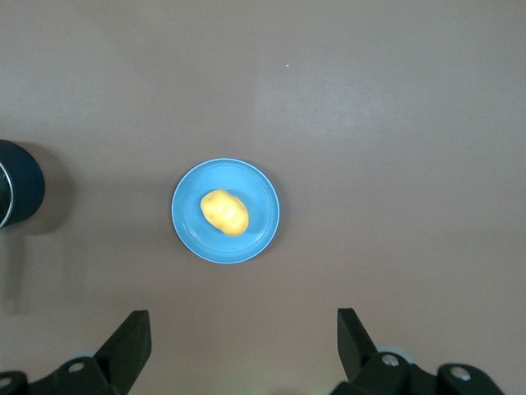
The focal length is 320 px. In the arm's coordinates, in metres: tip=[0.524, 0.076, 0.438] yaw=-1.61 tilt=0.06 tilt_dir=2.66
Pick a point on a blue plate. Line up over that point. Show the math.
Blue plate: at (234, 176)
Going straight down, the gripper lands at: (263, 191)
Error right in the picture ≈ -0.051 m
Error up in the picture ≈ 0.027 m
Picture right, in the arm's axes = (cos(yaw), sin(yaw)) = (cos(-1.61), sin(-1.61)) = (-0.039, -0.999)
Picture up, in the arm's axes = (-sin(yaw), cos(yaw)) = (0.999, -0.039)
Move = error right · picture right + error up · picture up = -0.051 · (-0.039, -0.999) + 0.027 · (0.999, -0.039) = (0.029, 0.050) m
Goal = tip + move = (0.524, 0.076) + (0.029, 0.050) = (0.553, 0.126) m
Distance to move = √(0.029² + 0.050²) = 0.058 m
Lined up before moving (within 0.02 m)? 0.058 ≥ 0.02, so no
